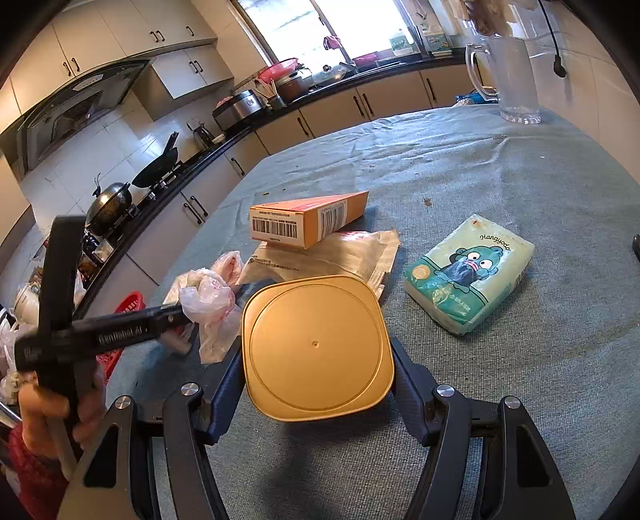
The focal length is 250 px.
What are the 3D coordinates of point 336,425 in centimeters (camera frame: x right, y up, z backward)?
(1.1, -7.8, -11.2)

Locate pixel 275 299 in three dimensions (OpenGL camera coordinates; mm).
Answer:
(-17, -11, -107)

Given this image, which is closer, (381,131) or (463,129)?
(463,129)

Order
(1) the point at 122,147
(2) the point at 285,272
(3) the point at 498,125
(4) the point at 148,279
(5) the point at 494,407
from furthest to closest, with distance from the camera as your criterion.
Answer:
1. (1) the point at 122,147
2. (4) the point at 148,279
3. (3) the point at 498,125
4. (2) the point at 285,272
5. (5) the point at 494,407

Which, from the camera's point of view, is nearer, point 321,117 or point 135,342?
point 135,342

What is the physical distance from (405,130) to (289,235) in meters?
0.329

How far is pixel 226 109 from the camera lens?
1269mm

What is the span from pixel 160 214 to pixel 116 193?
30.4cm

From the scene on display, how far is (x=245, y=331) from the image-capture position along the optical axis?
0.331 feet

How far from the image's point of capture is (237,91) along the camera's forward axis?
1.603m

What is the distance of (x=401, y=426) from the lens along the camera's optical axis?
9.7 centimetres

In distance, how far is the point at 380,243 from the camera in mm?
165

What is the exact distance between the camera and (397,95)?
987 millimetres

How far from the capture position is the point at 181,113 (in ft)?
4.603

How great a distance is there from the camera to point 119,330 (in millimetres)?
117

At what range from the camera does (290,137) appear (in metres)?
1.377

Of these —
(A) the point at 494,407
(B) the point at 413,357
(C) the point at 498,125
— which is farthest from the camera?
(C) the point at 498,125

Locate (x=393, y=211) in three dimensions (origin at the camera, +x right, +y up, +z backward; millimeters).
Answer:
(71, 59, -209)

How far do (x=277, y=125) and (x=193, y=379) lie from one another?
1551 mm

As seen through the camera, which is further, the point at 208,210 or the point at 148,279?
the point at 208,210

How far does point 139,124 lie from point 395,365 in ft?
6.367

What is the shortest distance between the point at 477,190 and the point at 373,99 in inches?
49.21

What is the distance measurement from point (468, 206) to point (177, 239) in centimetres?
107.1
